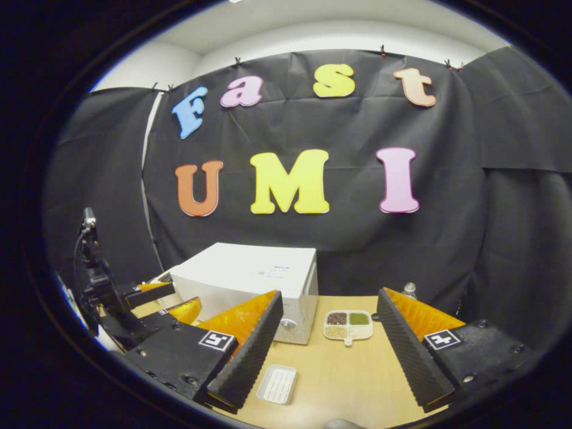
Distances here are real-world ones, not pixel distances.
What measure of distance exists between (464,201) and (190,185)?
4.408 feet

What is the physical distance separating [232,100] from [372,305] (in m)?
1.259

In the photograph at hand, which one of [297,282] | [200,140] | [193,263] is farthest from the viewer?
[200,140]

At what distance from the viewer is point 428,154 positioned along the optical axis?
591 millimetres

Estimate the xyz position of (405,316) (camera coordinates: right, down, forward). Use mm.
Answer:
(66, 68, 80)

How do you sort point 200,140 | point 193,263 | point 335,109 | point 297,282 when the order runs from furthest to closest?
point 200,140 > point 335,109 > point 193,263 > point 297,282

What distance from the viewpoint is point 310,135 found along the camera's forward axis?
77.3 cm

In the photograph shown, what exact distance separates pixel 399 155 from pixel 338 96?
41.9 centimetres

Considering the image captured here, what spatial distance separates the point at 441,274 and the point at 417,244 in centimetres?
24.1

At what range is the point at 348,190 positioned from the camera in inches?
29.48

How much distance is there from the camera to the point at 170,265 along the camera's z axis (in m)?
1.118

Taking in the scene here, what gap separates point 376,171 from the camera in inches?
27.45

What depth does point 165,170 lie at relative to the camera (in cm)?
99.5

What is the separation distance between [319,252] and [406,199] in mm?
456

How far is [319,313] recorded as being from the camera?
607 mm

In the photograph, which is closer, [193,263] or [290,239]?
[193,263]

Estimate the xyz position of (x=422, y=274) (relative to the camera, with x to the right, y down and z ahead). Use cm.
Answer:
(61.5, 31.8, 67.2)

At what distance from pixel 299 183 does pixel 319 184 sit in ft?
0.282

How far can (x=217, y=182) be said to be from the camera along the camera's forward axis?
88.3cm

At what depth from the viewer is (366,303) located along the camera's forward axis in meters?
0.624

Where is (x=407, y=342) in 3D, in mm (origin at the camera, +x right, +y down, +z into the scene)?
(54, 71, 57)

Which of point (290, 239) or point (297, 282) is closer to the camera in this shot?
point (297, 282)

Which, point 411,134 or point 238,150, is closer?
point 411,134
